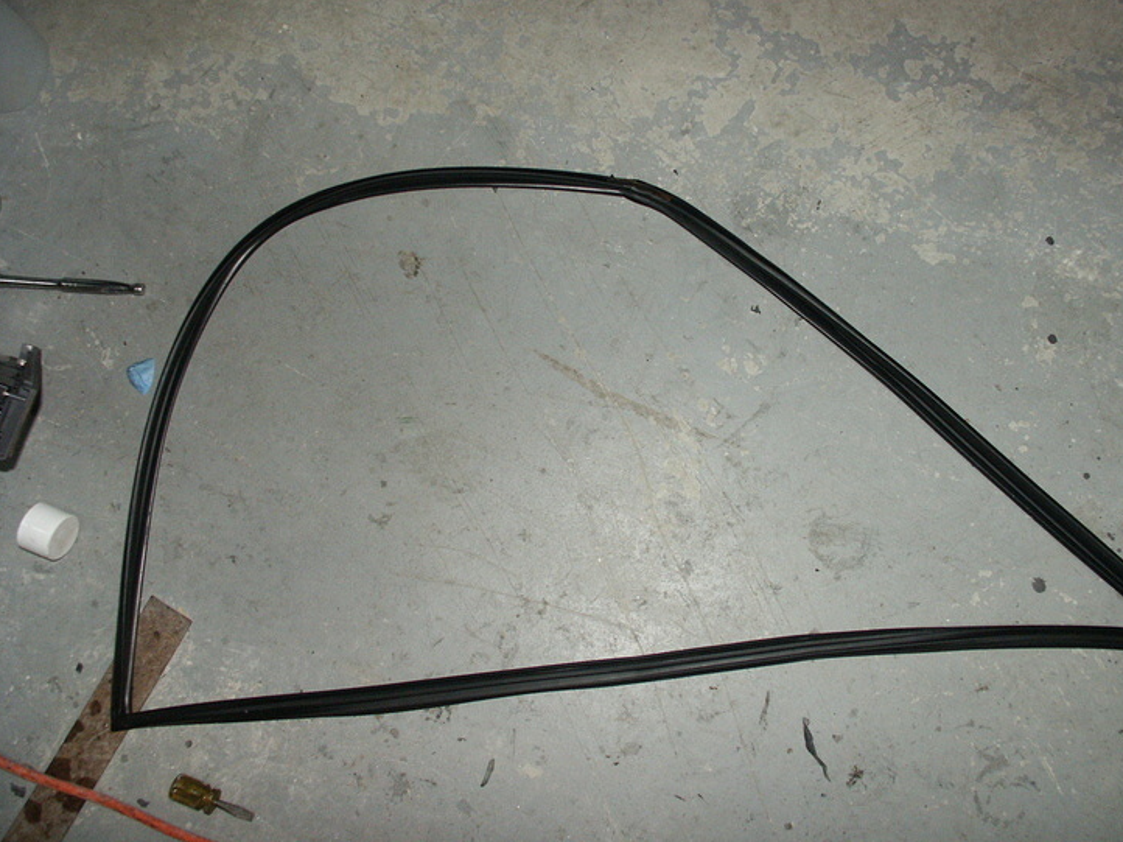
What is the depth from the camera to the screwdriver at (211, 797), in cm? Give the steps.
Opposite edges: (171, 783), (253, 819)
Real size across the line of sight ≈ 8.3 cm
Apparent size = sqrt((253 - 171)^2 + (819 - 783)^2) = 90 px
Focal length ≈ 1040 px
Depth = focal length * real size / apparent size = 1040 * 8.3 / 90 = 95.9 cm
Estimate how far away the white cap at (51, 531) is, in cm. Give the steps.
Opposite edges: (20, 520), (74, 543)
Real size across the line of sight ≈ 5.7 cm
Apparent size = sqrt((74 - 20)^2 + (543 - 520)^2) = 59 px
Depth = focal length * real size / apparent size = 1040 * 5.7 / 59 = 100.5 cm
